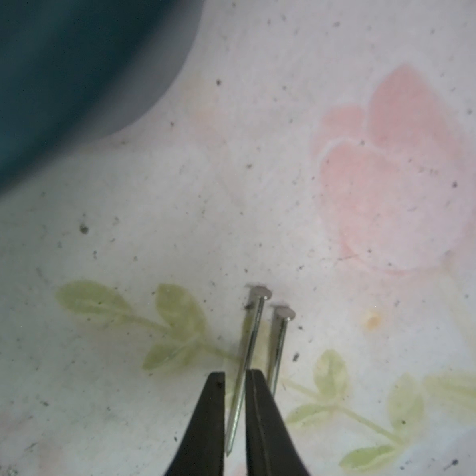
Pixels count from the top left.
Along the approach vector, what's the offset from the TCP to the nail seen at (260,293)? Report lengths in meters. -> 0.012
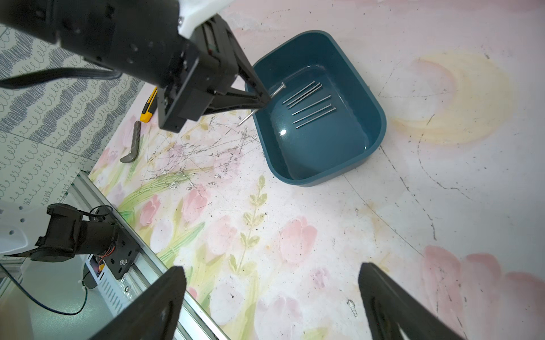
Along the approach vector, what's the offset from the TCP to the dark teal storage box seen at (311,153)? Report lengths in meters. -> 0.239
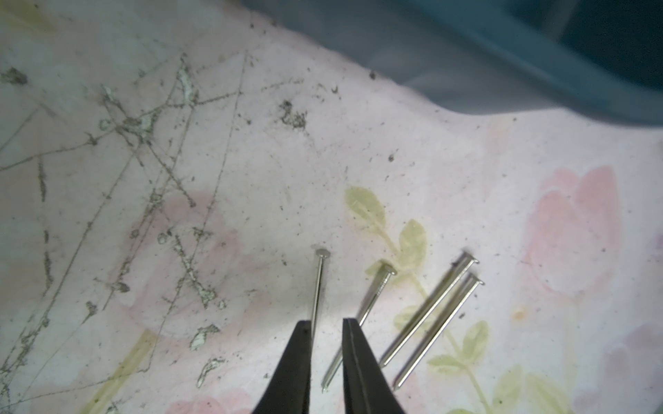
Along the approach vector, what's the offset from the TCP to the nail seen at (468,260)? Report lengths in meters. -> 0.029
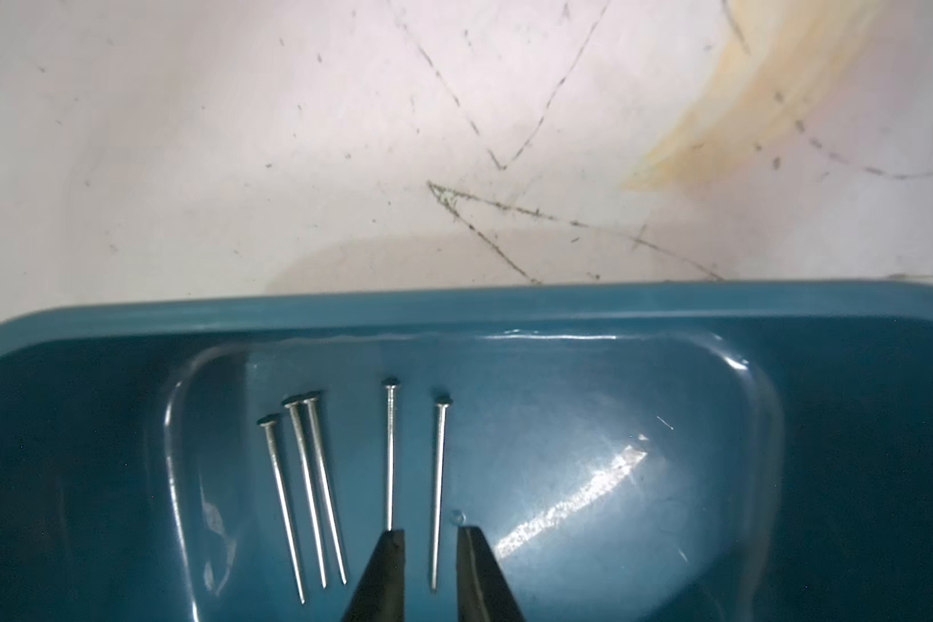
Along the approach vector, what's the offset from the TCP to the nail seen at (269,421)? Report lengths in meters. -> 0.047
